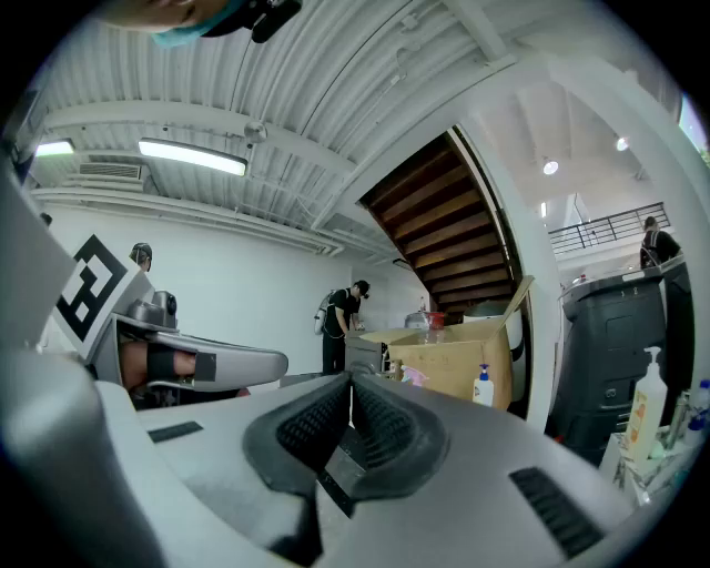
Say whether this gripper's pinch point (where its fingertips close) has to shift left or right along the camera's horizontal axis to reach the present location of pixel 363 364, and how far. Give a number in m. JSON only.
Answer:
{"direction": "right", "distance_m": 0.072}

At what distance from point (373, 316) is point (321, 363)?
4.745 ft

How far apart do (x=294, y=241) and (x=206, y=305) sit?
1.616m

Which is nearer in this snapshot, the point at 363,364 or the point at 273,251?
the point at 363,364

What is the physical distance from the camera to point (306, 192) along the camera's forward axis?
2.008m

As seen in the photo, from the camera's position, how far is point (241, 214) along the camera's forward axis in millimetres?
1880

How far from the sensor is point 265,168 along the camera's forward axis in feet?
5.123

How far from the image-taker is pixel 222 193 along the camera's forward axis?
1794mm

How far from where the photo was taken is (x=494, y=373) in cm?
43.2

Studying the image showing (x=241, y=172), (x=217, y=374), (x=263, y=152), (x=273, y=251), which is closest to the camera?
(x=217, y=374)

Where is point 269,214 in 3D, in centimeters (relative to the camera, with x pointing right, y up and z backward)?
(-135.7, 112.6, -234.0)

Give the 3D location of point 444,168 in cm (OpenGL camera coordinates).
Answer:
(89.5, 120.0, -137.5)

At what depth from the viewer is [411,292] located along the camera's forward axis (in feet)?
12.330

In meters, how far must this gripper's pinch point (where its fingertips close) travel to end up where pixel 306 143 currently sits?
1.897

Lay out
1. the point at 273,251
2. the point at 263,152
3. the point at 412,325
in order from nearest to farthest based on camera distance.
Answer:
1. the point at 263,152
2. the point at 412,325
3. the point at 273,251

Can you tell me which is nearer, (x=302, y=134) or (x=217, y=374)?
(x=217, y=374)

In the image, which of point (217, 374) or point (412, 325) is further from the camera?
point (412, 325)

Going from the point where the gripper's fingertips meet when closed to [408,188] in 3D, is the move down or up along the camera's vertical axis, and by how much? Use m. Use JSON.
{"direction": "up", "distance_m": 1.168}

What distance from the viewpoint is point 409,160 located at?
1516 mm

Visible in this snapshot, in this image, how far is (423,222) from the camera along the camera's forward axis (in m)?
1.886

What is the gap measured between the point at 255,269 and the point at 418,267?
2448mm

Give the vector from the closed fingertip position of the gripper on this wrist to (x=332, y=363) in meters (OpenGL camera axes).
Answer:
(-0.317, -1.007, -2.077)

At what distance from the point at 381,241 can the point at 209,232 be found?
2.892 meters

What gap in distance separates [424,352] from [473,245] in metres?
1.786

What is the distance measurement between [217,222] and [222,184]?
544 millimetres

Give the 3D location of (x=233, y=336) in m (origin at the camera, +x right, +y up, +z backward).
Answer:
(-1.657, -0.681, -1.934)

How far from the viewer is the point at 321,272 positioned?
294.6 centimetres
